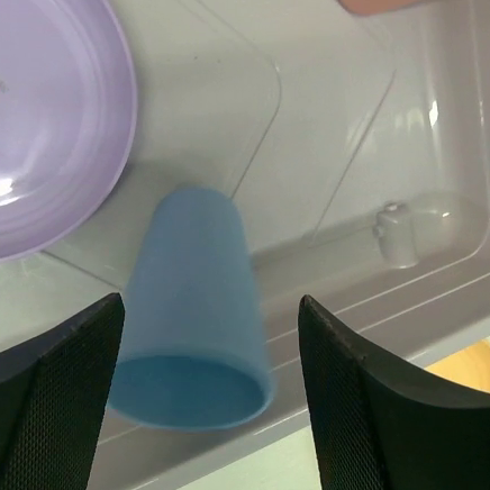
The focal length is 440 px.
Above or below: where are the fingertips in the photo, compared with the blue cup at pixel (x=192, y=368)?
above
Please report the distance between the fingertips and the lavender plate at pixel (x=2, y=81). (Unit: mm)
about 210 millimeters
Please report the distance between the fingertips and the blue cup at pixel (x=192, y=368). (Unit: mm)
about 95 millimeters
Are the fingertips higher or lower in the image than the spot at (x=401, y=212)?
lower
